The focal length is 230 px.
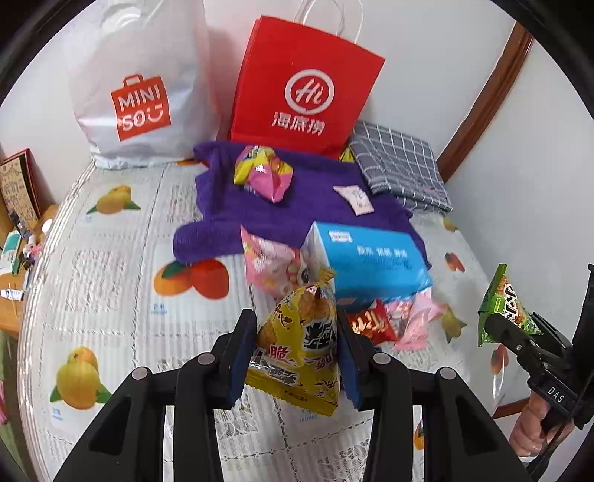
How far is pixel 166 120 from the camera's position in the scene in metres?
0.256

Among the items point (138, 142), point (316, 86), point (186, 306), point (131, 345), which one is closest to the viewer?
point (131, 345)

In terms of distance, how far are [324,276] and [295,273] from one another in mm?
91

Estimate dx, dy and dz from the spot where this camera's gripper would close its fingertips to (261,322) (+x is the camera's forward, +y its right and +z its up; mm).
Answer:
(93, -31, -31)

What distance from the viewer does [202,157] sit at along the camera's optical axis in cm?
33.6

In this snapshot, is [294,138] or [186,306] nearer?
[186,306]

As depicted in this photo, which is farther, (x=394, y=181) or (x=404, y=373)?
(x=394, y=181)

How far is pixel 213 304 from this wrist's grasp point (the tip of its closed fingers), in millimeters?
118

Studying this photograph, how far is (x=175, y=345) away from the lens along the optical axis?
18.0 cm

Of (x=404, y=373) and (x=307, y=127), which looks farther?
(x=307, y=127)

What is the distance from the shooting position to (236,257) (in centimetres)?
25.9

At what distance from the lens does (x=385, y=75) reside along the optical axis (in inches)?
14.78

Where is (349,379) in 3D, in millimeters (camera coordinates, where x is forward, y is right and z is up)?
(79, 22, -48)

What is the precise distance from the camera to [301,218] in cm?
33.0

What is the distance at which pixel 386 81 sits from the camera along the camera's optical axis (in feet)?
1.280

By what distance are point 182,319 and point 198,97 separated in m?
0.306

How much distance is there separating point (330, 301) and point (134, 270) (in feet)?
0.716

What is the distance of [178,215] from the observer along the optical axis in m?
0.269

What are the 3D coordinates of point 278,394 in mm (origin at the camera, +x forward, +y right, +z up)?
(113, -8, -78)

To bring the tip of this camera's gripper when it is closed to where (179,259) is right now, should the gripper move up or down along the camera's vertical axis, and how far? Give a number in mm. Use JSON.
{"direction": "up", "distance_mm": 32}

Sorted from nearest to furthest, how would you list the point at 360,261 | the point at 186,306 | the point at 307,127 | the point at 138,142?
the point at 186,306, the point at 360,261, the point at 138,142, the point at 307,127

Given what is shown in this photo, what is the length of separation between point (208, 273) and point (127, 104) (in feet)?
0.942

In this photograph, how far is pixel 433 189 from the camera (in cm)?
51.7

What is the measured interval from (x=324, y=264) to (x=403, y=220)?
23.8cm

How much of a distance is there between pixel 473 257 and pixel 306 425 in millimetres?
571

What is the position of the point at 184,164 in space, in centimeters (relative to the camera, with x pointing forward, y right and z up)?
(33.5, -18.4, 15.8)

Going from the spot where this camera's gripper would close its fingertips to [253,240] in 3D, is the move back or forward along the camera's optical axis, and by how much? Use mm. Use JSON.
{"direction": "forward", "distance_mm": 85}
